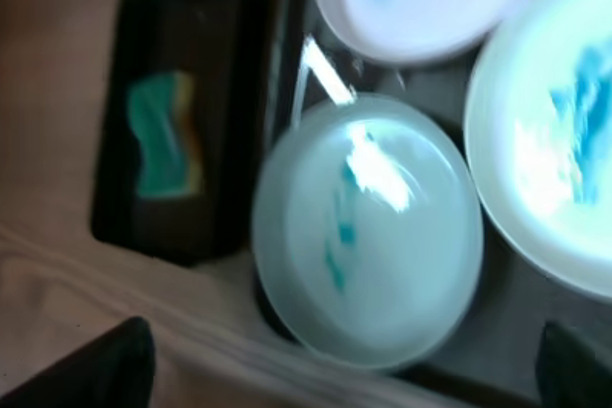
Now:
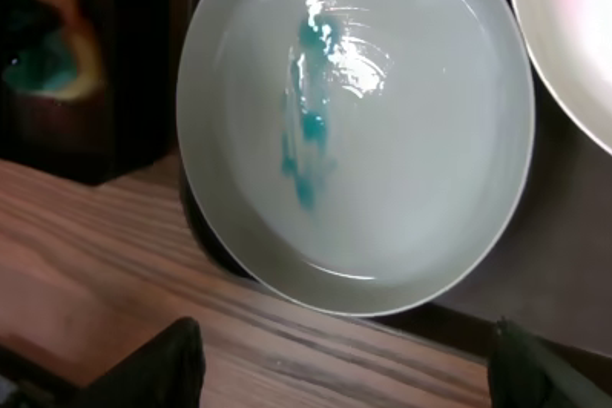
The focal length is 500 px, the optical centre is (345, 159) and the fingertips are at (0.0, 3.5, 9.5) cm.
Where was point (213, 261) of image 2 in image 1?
[271, 330]
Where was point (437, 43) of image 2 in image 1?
[427, 183]
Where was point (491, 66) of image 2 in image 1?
[460, 200]
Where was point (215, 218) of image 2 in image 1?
[274, 296]
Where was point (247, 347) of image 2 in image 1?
[289, 404]
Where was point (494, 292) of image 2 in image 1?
[466, 356]
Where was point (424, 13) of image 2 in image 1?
[419, 164]
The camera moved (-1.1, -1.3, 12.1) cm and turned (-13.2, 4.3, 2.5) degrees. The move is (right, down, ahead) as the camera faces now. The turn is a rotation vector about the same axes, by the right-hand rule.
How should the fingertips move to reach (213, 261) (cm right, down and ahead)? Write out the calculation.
Same point in image 1: (271, 330)
Lens distortion: small
With the camera's turn undone = (271, 330) rotated by (13.2, -4.3, -2.5) degrees = (242, 214)
Parallax in y = 214 - 261 = -47 px
Pixels from centre = 214 - 159 = 55 px
Depth = (focal length * move down - pixels from centre * move ahead) / parallax = (500 * (-1.3) - 55 * 12.1) / (-47) = (-650 - 665.5) / (-47) = -1315.5 / (-47) = 28.0 cm
Right of the camera = (x - centre x) * depth / focal length = (213 - 345) * 28.0 / 500 = -7.4 cm
Down from the camera = (y - centre y) * depth / focal length = (261 - 159) * 28.0 / 500 = 5.7 cm
Offset = (right, down, depth) - fingertips = (-7.4, 5.7, 28.0) - (0.0, 3.5, 9.5) = (-7.4, 2.2, 18.5) cm
Between the fingers? no
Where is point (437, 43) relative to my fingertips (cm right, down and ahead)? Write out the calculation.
Same point in image 1: (427, 183)
Lens distortion: small
With the camera's turn undone = (427, 183) rotated by (13.2, -4.3, -2.5) degrees = (388, 64)
Parallax in x = 388 - 437 = -49 px
Pixels from centre = 388 - 345 = 43 px
Depth = (focal length * move right - pixels from centre * move ahead) / parallax = (500 * (-1.1) - 43 * 12.1) / (-49) = (-550 - 520.3) / (-49) = -1070.3 / (-49) = 21.8 cm
Right of the camera = (x - centre x) * depth / focal length = (437 - 345) * 21.8 / 500 = 4.0 cm
Down from the camera = (y - centre y) * depth / focal length = (43 - 159) * 21.8 / 500 = -5.1 cm
Offset = (right, down, depth) - fingertips = (4.0, -5.1, 21.8) - (0.0, 3.5, 9.5) = (4.0, -8.6, 12.3) cm
Between the fingers? no
